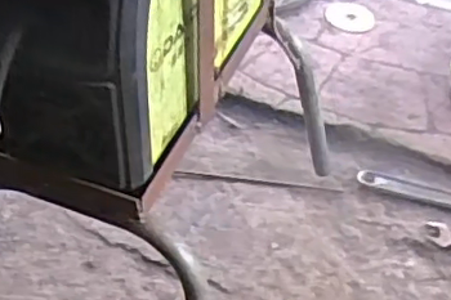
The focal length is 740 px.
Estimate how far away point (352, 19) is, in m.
1.167
